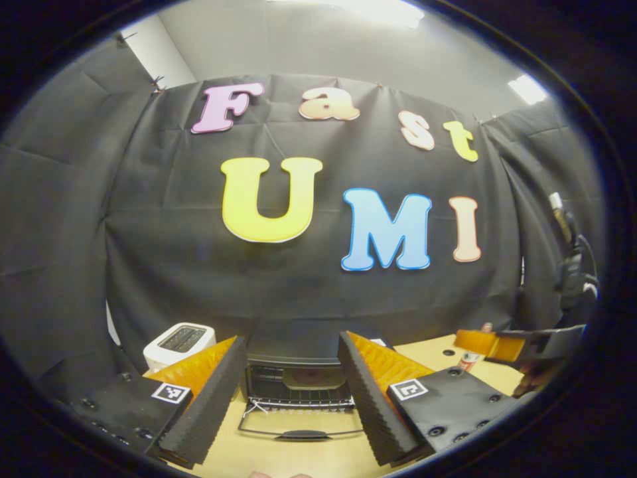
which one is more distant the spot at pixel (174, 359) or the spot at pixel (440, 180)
The spot at pixel (440, 180)
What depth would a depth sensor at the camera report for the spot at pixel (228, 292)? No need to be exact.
Around 64 centimetres
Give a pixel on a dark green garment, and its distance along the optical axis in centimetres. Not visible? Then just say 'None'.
None
